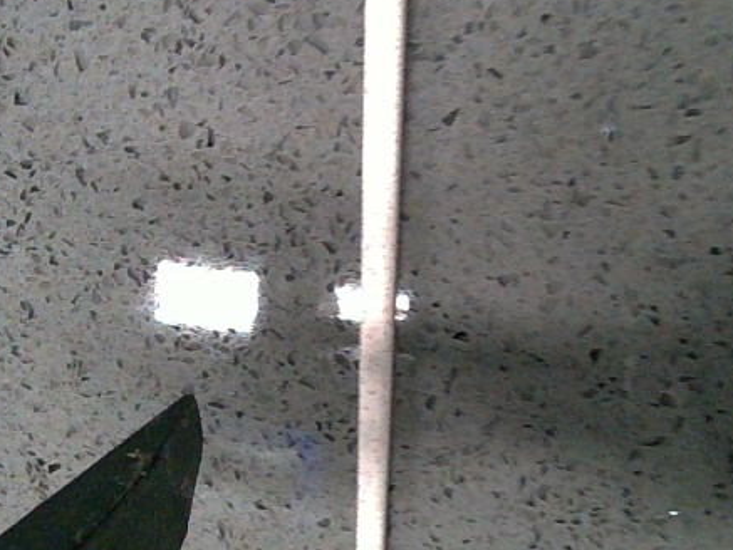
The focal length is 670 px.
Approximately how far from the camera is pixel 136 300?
139mm

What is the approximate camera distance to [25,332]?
0.144 m

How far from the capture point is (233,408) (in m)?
0.140

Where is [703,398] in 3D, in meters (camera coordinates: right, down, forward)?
(0.066, 0.024, 0.126)

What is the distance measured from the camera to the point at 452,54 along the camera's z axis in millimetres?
120

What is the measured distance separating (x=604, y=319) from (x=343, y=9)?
3.00 inches

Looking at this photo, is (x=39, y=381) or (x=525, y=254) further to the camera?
(x=39, y=381)

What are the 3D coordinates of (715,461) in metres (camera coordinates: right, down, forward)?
(0.069, 0.037, 0.128)

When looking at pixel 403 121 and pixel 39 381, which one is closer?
pixel 403 121

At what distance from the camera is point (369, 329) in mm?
132

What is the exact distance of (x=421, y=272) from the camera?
0.423 feet

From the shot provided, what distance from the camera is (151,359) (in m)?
0.141

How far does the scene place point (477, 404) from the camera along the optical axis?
0.435 feet

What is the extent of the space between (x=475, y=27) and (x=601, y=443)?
0.084 meters

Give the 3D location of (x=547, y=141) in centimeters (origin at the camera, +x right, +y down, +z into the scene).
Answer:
(3.3, -2.5, 12.1)

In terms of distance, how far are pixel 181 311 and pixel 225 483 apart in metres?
0.038

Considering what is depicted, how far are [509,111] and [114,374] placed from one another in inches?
3.78

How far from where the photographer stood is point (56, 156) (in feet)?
0.444

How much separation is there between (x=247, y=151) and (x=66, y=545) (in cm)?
7.9

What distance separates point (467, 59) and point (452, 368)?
0.193 ft
